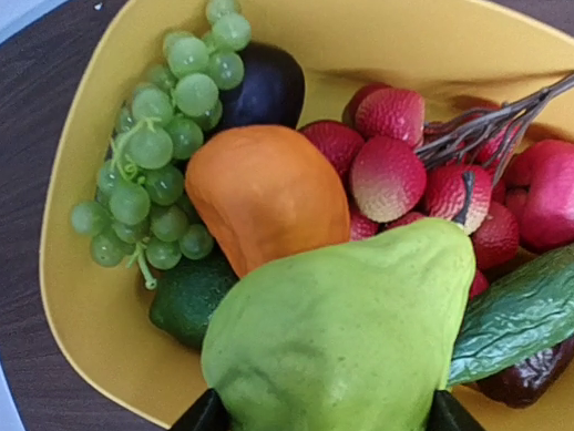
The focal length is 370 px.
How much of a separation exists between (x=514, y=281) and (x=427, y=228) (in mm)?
79

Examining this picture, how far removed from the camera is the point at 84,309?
0.164 m

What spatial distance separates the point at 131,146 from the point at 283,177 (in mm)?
65

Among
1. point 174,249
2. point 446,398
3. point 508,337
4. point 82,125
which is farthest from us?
point 174,249

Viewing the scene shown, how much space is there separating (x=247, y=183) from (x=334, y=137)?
6.2 cm

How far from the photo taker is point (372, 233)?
171mm

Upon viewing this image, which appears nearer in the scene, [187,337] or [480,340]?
[480,340]

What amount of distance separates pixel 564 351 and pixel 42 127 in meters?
0.433

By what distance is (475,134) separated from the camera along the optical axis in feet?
0.564

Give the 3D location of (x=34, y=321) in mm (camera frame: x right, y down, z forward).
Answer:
(-234, 96, 282)

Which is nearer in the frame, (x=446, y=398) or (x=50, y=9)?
(x=446, y=398)

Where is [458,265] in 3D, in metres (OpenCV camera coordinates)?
(0.049, 0.014, 0.098)

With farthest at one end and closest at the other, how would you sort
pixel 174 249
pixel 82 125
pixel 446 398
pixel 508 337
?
pixel 174 249, pixel 82 125, pixel 508 337, pixel 446 398

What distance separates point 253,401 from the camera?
0.076 metres

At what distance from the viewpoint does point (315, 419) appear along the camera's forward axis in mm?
68

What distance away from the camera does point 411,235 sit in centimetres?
10.0

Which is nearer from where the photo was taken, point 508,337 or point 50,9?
point 508,337

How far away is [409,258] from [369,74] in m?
0.158

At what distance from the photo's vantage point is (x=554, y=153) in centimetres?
17.0

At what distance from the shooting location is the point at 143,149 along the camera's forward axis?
143mm

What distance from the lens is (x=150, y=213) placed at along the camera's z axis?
168 mm

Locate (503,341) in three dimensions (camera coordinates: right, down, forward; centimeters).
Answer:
(9.1, 5.4, 13.4)

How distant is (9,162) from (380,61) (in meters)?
0.341
